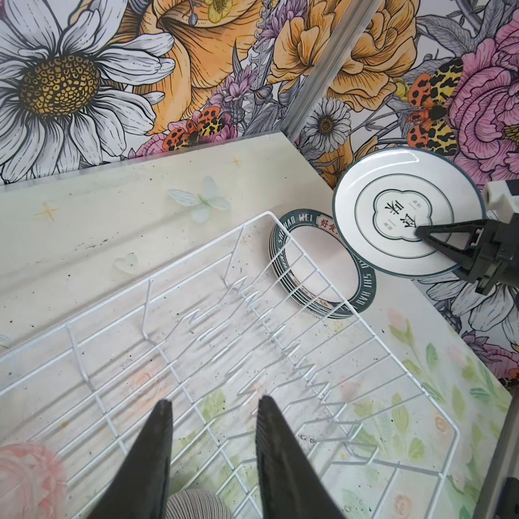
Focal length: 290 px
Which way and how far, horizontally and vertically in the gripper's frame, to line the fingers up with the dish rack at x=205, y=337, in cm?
Left by 1.2 centimetres / down by 19.8 centimetres
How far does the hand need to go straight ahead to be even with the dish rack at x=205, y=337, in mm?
252 millimetres
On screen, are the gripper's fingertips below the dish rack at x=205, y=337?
Yes
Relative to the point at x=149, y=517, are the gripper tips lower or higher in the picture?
Higher
